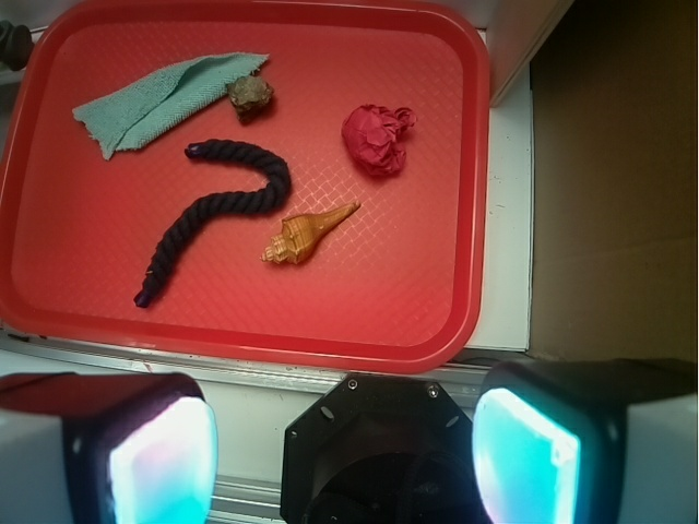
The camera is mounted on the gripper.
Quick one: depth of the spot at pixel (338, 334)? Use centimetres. ~27.9 cm
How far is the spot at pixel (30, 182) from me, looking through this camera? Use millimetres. ~294 mm
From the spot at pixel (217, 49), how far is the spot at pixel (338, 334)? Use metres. ~0.261 m
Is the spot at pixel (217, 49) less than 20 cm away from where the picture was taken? No
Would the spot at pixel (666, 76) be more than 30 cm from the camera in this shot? No
